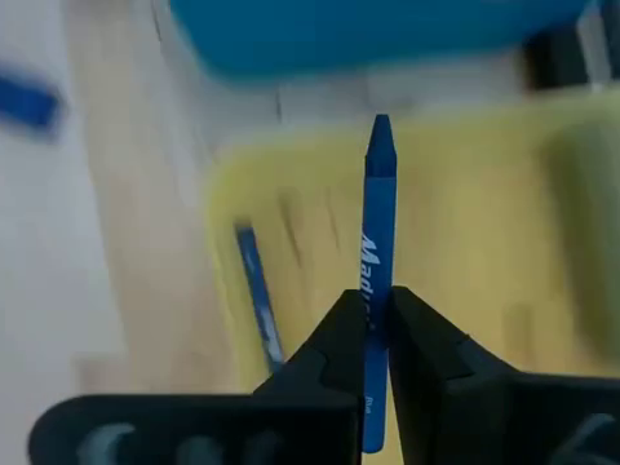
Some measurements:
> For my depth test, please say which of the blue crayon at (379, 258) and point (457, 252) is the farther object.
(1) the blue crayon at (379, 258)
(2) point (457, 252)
2
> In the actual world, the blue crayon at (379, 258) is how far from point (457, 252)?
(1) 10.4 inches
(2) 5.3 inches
2
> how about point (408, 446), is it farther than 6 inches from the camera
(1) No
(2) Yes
1
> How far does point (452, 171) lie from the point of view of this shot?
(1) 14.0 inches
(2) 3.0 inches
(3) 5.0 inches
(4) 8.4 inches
4
